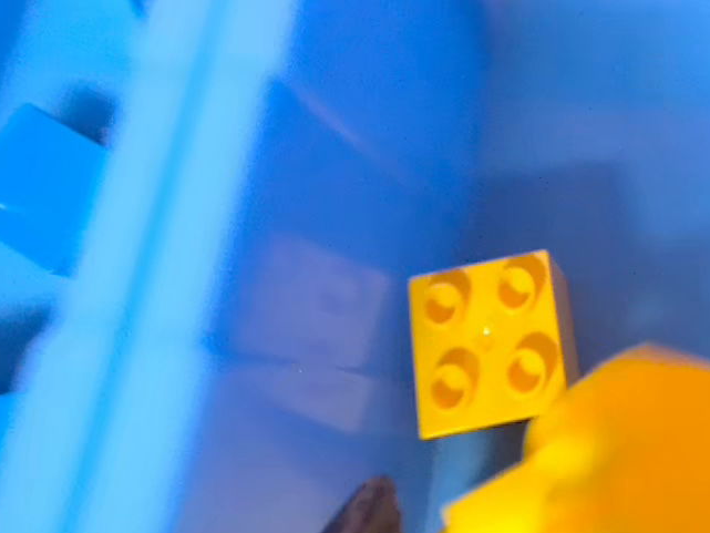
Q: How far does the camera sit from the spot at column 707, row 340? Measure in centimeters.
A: Looks like 18.4 cm.
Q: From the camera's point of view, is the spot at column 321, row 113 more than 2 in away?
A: Yep
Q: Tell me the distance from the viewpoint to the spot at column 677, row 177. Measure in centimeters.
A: Close to 19.2 cm.
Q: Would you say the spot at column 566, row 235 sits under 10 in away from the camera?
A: Yep
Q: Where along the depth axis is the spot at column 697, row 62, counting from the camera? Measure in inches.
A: 7.6 in from the camera.
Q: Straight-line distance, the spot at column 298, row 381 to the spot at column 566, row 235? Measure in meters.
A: approx 0.095 m
